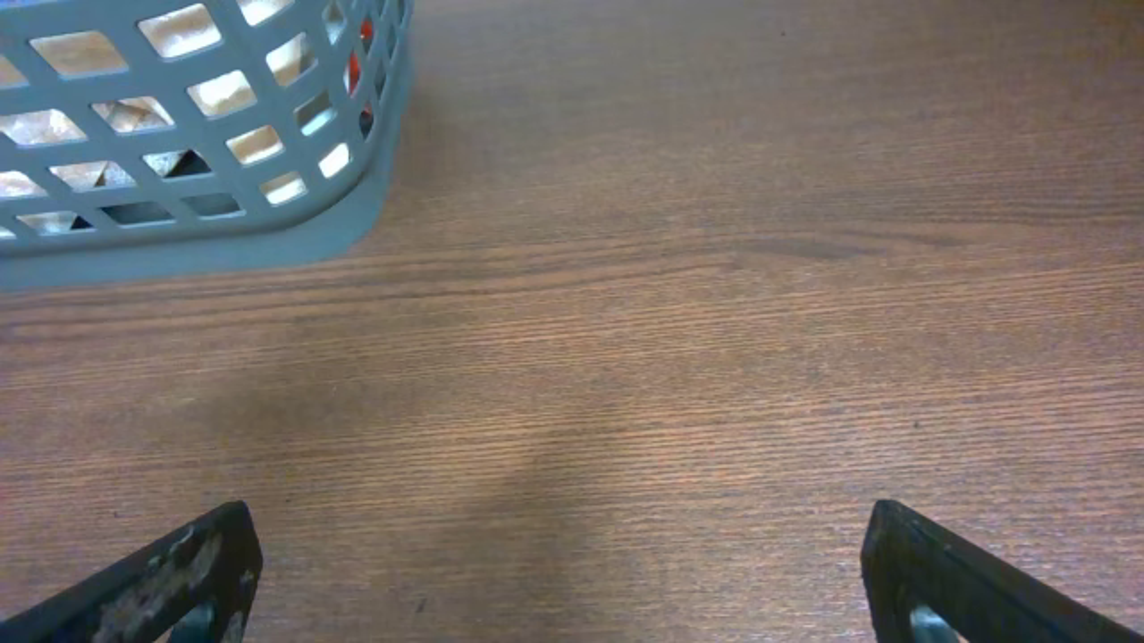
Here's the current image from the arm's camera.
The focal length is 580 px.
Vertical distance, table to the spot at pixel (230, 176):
0.06 meters
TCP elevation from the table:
0.10 meters
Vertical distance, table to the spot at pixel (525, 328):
0.00 meters
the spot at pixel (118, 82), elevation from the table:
0.11 meters
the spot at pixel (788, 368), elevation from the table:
0.00 meters
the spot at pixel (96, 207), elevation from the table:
0.05 meters
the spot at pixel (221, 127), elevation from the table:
0.09 meters
